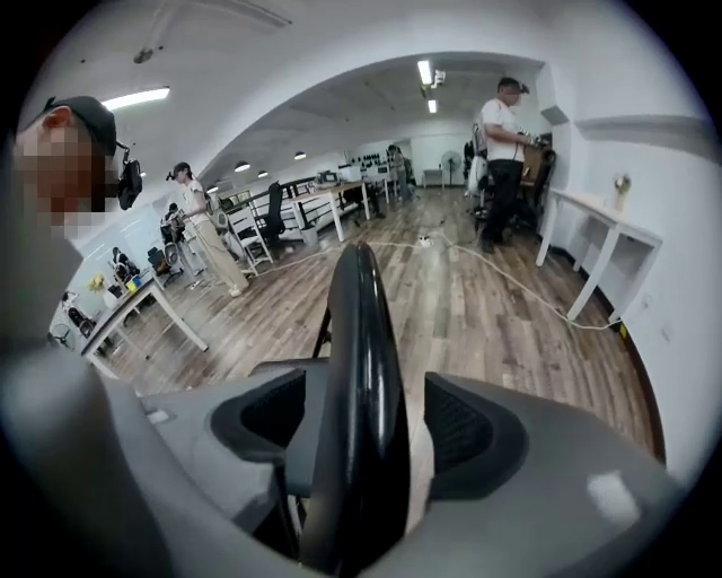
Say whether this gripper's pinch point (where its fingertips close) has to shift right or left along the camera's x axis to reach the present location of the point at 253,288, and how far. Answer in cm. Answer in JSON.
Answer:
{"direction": "left", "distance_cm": 133.6}

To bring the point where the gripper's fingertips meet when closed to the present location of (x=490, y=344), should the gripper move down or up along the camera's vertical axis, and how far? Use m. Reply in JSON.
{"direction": "down", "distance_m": 0.268}

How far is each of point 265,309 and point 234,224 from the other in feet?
4.083

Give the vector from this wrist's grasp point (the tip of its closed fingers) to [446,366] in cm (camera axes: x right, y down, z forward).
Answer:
(46.1, 35.3, 70.8)

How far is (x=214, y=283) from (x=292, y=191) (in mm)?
2086

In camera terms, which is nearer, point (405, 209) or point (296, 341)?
point (296, 341)

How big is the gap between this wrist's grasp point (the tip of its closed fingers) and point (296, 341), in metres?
1.171

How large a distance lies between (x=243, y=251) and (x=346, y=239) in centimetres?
148.7

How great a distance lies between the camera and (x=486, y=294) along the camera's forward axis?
1.162 metres

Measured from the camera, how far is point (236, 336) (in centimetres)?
126.8

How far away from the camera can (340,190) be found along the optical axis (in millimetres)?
2272

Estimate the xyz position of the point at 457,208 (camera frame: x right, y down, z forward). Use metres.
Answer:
(2.111, -1.810, 3.250)

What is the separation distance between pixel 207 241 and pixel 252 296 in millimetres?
809

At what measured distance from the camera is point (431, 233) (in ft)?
7.417

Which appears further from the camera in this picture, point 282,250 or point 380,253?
point 282,250

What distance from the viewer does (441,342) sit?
36.88 inches

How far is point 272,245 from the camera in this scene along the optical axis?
2968 millimetres

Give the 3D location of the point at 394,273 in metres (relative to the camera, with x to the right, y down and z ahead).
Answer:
(0.312, -0.159, 1.599)

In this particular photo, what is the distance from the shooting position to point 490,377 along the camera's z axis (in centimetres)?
70.0

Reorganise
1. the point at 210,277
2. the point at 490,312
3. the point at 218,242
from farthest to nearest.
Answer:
the point at 210,277, the point at 218,242, the point at 490,312

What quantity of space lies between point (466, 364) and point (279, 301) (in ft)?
5.252

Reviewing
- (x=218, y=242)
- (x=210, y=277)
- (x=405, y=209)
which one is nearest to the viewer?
(x=218, y=242)

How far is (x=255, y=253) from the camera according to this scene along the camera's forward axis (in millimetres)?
2865

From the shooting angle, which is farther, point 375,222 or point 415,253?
point 375,222

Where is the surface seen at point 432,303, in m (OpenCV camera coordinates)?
(0.526, 0.094, 1.203)

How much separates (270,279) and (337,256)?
909mm

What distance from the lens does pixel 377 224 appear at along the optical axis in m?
3.003
